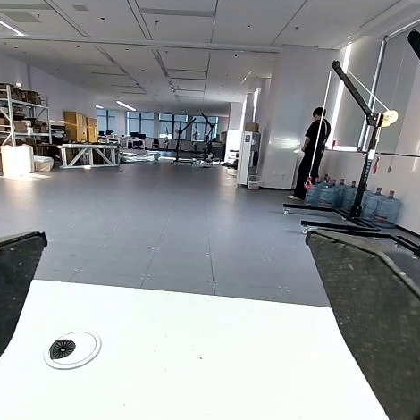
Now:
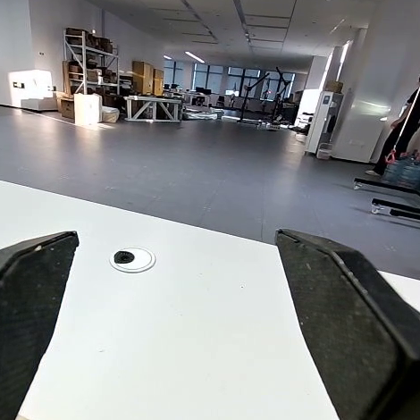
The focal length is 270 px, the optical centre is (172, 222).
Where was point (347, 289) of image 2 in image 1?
on the gripper
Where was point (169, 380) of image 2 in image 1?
out of view
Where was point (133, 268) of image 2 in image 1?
[74, 362]
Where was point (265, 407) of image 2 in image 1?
out of view
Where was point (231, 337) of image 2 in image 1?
out of view
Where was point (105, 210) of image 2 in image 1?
[37, 285]
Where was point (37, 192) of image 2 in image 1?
out of view
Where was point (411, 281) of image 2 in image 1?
hidden
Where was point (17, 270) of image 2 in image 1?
on the gripper
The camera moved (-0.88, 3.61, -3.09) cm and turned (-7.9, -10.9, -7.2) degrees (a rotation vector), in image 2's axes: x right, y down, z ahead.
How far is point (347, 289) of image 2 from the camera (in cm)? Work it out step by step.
Match in image 1: it moves with the camera, so can't triangulate
Depth ~ 6.2 cm
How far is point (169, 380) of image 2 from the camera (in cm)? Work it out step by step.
Match in image 1: out of view, so can't triangulate
Depth ~ 21.7 cm
